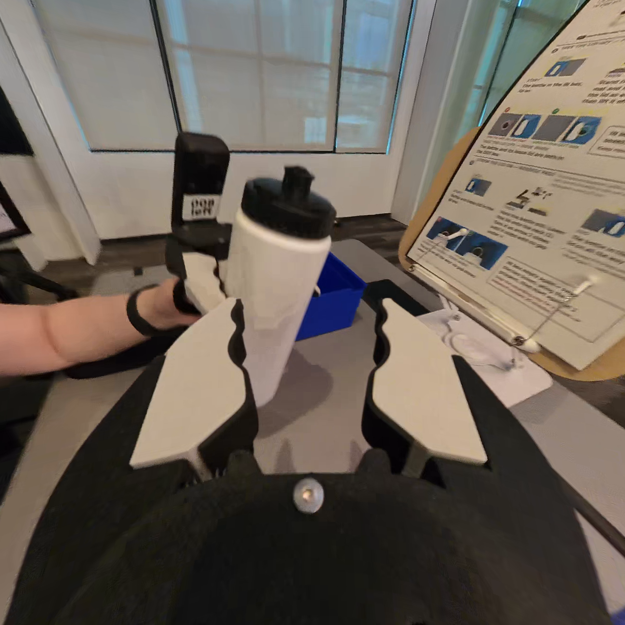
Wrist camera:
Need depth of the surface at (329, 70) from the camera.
Looks like 2.52 metres.
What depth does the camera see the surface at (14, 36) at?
1.68 metres.
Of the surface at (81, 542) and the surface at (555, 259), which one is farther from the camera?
It's the surface at (555, 259).
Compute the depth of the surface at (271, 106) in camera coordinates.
I'd say 2.49 metres.
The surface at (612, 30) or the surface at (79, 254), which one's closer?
That would be the surface at (612, 30).
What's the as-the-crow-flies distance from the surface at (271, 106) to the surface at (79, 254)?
Around 2.20 metres, point to point.
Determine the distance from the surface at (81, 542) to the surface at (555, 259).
About 0.42 metres, straight-line.
